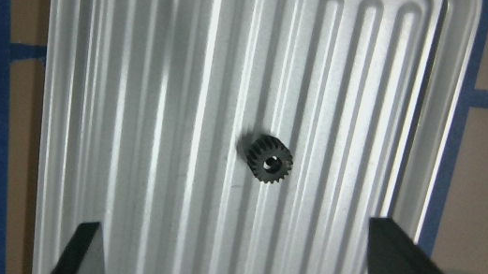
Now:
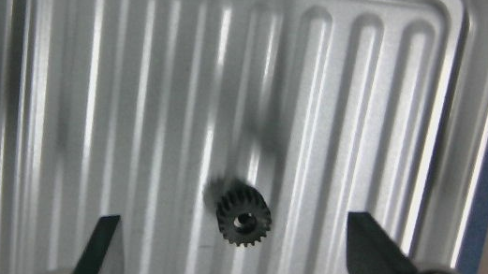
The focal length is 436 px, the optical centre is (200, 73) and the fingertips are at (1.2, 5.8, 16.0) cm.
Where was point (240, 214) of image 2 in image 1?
[267, 158]
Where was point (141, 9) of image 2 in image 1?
out of view
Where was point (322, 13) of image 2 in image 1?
out of view
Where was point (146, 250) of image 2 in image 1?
[188, 190]
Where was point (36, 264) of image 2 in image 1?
[95, 205]
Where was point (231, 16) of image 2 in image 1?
out of view
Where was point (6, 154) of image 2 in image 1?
[72, 115]
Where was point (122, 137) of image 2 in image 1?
[171, 98]
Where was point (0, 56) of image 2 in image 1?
[71, 30]
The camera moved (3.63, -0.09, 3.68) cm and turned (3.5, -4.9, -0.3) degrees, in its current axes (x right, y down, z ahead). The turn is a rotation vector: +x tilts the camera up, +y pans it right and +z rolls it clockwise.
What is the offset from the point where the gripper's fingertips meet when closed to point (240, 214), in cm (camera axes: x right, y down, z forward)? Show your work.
In image 1: (267, 158)
Lens distortion: small
Without the rotation = (267, 158) rotated by (-3.5, 4.9, 0.3) degrees = (306, 188)
Shift in x = 306 - 240 = 66 px
Pixels from centre = 306 - 200 = 106 px
Depth = (focal length × move right - pixels from centre × move ahead) / shift = (436 × 3.63 - 106 × 3.68) / 66 = (1582.68 - 390.08) / 66 = 1192.6 / 66 = 18.1 cm
Right of the camera = (x - centre x) × depth / focal length = (240 - 200) × 18.1 / 436 = 1.7 cm
Down from the camera = (y - centre y) × depth / focal length = (214 - 73) × 18.1 / 436 = 5.9 cm
From the fingertips = (right, down, depth) - fingertips = (1.7, 5.9, 18.1) - (1.2, 5.8, 16.0) = (0.5, 0.1, 2.1) cm
Between the fingers? no
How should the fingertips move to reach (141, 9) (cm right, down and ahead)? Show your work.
In image 1: out of view, so can't triangulate
Estimated depth ≈ 17.1 cm
Right of the camera = (x - centre x) × depth / focal length = (141 - 200) × 17.1 / 436 = -2.3 cm
Down from the camera = (y - centre y) × depth / focal length = (9 - 73) × 17.1 / 436 = -2.5 cm
From the fingertips = (right, down, depth) - fingertips = (-2.3, -2.5, 17.1) - (1.2, 5.8, 16.0) = (-3.5, -8.3, 1.1) cm
Between the fingers? no
